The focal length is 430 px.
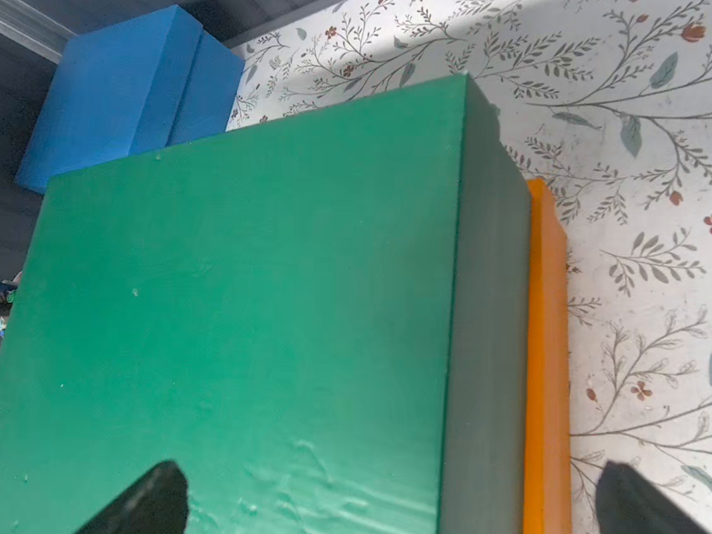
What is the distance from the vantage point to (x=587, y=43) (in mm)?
359

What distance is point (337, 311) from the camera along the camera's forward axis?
0.159m

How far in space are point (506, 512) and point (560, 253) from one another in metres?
0.181

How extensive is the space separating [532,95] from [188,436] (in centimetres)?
37.4

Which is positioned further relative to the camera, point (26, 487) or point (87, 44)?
point (87, 44)

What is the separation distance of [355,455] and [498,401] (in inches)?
2.74

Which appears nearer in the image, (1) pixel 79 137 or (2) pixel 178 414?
(2) pixel 178 414

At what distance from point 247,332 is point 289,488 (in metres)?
0.059

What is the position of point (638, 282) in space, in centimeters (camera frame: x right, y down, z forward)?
(21.4, 1.1, 30.3)

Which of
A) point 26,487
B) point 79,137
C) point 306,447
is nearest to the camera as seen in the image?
point 306,447

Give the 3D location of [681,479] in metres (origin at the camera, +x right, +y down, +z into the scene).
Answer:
(0.216, 0.131, 0.268)

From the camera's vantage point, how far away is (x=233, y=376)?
182 mm

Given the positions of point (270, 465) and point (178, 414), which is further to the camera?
point (178, 414)

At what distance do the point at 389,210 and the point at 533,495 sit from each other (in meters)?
0.162

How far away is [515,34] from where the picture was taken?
0.403 meters

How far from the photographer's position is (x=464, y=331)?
0.142 m

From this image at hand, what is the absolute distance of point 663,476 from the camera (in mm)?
274

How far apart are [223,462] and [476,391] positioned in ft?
0.331

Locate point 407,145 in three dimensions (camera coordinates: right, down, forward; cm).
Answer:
(2.0, -4.3, 15.8)

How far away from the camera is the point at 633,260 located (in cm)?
30.8

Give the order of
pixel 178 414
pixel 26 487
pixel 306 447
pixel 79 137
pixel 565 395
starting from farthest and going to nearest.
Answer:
pixel 79 137 → pixel 565 395 → pixel 26 487 → pixel 178 414 → pixel 306 447

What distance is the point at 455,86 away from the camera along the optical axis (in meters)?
0.151

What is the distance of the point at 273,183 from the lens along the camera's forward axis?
195 mm
